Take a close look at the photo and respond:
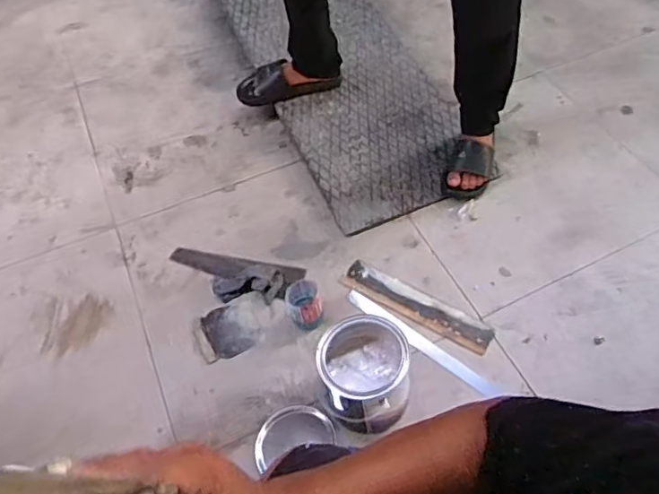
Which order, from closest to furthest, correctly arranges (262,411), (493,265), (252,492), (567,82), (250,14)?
(252,492), (262,411), (493,265), (567,82), (250,14)

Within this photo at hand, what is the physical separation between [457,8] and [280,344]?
0.72 m

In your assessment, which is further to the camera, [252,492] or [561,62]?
[561,62]

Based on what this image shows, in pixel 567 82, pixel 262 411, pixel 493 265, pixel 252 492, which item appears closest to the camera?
pixel 252 492

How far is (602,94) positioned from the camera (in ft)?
4.57

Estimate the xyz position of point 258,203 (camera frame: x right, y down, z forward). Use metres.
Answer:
(-0.154, -0.097, 1.287)

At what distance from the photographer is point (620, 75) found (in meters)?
1.43

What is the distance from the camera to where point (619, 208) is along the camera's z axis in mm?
1181

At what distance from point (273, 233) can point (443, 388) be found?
49.7 centimetres

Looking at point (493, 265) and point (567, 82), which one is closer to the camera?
point (493, 265)

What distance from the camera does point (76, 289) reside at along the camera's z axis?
1207 mm

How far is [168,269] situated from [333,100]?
576 millimetres

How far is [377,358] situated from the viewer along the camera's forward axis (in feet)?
3.19

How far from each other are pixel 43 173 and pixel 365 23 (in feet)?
2.95

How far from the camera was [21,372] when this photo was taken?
3.592 ft

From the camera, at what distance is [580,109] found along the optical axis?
138.4 centimetres

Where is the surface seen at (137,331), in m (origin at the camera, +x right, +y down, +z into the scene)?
(-0.362, 0.161, 1.132)

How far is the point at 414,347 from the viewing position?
1032mm

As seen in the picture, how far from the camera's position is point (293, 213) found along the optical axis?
1.26m

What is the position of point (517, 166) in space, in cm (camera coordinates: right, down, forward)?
(44.4, -19.0, 127.6)

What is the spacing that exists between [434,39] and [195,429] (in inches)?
46.14

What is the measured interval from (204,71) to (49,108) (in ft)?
1.34

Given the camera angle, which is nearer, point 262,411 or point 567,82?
point 262,411
